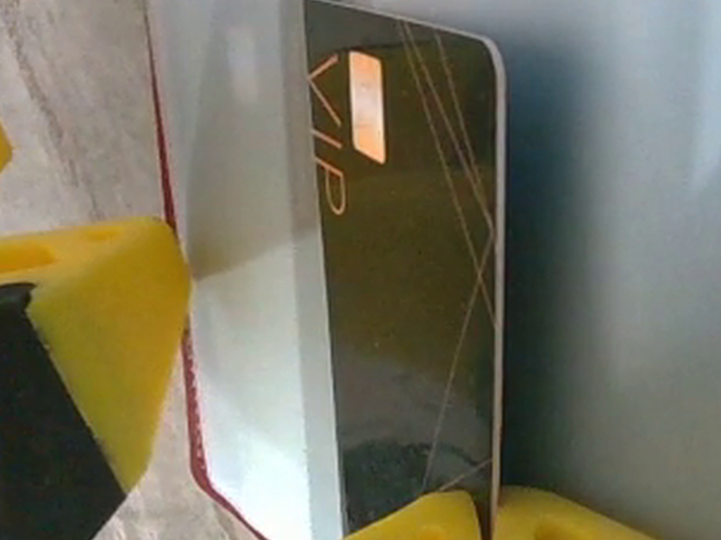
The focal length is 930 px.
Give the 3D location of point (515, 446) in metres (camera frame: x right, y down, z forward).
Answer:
(0.017, 0.019, 0.100)

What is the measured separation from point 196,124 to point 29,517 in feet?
0.211

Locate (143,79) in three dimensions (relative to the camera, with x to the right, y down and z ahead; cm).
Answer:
(-4.4, -3.9, 19.5)

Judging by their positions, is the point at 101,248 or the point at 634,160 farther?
the point at 101,248

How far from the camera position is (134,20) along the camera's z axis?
195 mm

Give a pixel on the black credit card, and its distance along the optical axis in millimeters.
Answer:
(403, 260), 101 millimeters

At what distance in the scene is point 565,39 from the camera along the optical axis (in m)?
0.082

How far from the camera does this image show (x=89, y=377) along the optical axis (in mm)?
134

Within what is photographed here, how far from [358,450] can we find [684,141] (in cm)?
6.4

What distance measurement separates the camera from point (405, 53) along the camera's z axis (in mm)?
92

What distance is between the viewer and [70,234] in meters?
0.149

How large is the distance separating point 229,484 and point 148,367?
0.125 feet

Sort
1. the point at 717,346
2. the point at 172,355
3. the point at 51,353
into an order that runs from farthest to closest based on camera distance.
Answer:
1. the point at 172,355
2. the point at 51,353
3. the point at 717,346

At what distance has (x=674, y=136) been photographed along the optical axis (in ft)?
0.243

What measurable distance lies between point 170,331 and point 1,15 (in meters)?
0.188

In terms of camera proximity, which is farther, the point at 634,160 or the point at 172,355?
the point at 172,355

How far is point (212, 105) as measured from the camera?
0.150 metres

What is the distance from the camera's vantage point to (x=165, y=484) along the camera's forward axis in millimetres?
227
